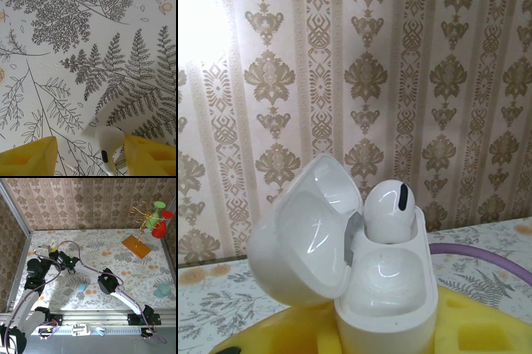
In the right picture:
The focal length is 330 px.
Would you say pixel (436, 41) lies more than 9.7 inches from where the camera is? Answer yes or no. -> Yes
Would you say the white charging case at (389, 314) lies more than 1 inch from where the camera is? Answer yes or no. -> Yes
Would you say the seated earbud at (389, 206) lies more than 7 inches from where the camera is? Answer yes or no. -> No
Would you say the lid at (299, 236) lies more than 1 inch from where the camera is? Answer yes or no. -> Yes
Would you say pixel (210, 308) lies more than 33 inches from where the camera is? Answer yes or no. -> No
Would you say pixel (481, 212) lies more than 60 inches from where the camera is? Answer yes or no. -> No
